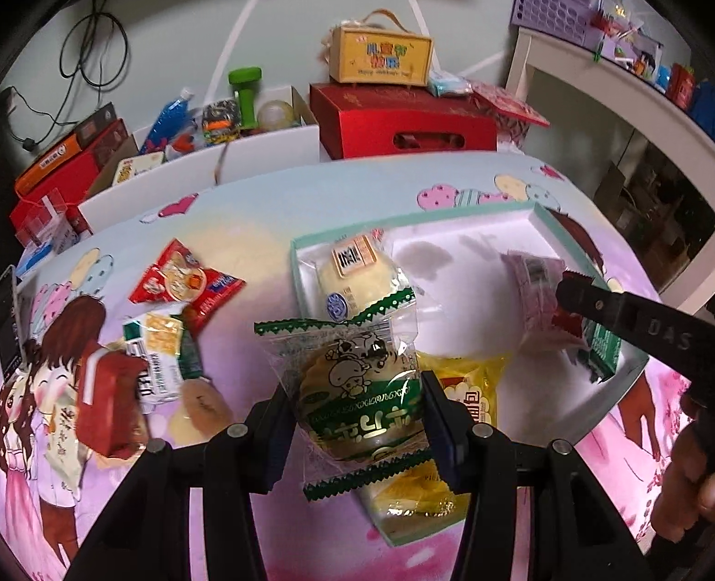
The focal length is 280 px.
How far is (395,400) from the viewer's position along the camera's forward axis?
0.318 ft

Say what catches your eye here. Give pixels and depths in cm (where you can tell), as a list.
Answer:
- red box-shaped pack (108, 403)
- strap (389, 13)
- cartoon-printed counter cover (248, 210): 28.9 cm
- cartoon label (358, 394): 9.5 cm
- pale jelly cup (199, 405): 14.6 cm
- white-and-green packet (156, 352): 15.4 cm

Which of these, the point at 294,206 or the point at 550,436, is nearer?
the point at 550,436

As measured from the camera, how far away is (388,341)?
104mm

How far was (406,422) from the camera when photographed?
0.321 feet

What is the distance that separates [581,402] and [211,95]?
80.6cm

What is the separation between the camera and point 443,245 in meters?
0.26

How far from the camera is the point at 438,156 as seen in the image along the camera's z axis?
38.1cm

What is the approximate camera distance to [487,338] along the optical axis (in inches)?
8.11

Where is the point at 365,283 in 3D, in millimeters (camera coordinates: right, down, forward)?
(5, -4, 181)

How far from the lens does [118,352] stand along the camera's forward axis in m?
0.14

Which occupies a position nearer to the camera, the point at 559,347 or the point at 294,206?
the point at 559,347

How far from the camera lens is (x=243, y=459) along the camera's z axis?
66 millimetres

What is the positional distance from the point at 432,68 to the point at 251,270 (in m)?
0.71

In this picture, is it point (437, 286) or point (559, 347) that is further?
point (437, 286)

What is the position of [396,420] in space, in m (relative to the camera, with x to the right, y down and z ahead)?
(0.014, 0.048, 0.096)

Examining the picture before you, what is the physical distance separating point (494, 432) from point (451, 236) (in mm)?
230

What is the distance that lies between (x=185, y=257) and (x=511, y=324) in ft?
0.92
